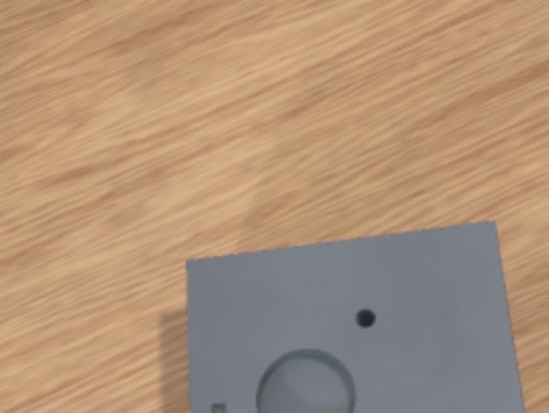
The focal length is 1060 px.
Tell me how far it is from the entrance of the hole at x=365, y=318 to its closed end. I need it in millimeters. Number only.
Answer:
13
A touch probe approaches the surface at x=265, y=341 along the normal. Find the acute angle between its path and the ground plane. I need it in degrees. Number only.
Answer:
90
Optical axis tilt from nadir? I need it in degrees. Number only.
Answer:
27
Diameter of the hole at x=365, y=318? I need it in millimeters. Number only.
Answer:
7
